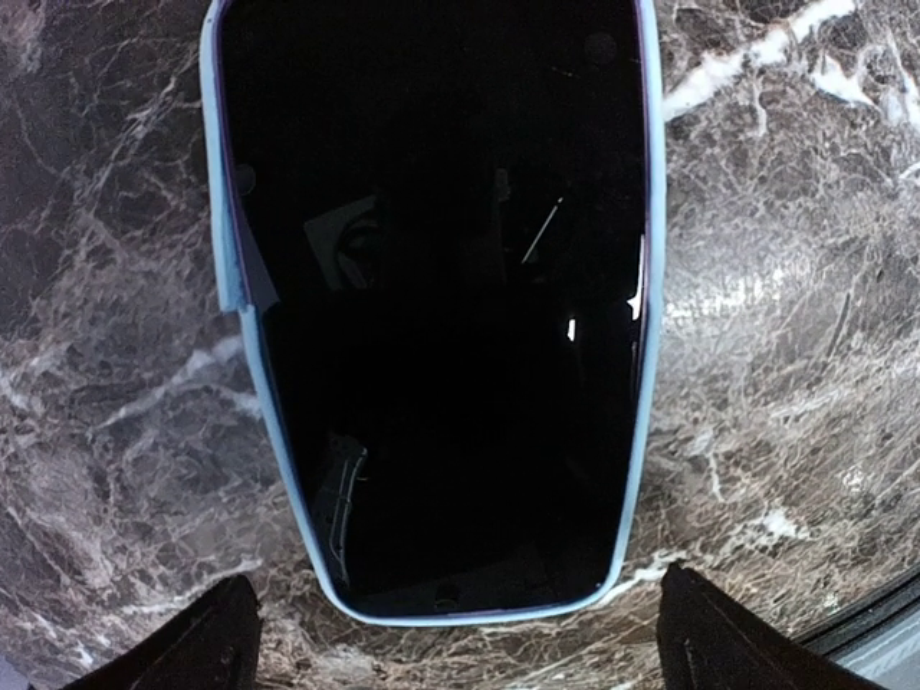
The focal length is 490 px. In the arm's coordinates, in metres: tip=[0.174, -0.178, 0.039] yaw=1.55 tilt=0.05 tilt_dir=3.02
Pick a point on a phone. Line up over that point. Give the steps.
Phone: at (436, 173)
Spot straight below the gripper: (459, 552)
Gap right in the picture: about -0.003 m
Gap up in the picture: about 0.082 m
Picture right, in the arm's axes = (cos(yaw), sin(yaw)) = (cos(1.55), sin(1.55)) = (0.021, 1.000)
Picture up, in the arm's axes = (-sin(yaw), cos(yaw)) = (-1.000, 0.021)
Move = gap right * picture right + gap up * picture up = -0.003 * (0.021, 1.000) + 0.082 * (-1.000, 0.021) = (-0.082, -0.001) m
Goal = tip + move = (0.174, -0.178) + (-0.082, -0.001) = (0.092, -0.179) m
Length of the move = sqrt((-0.082)^2 + (-0.001)^2) = 0.082 m
Lined up before the move (within 0.02 m)? 0.082 >= 0.02, so no
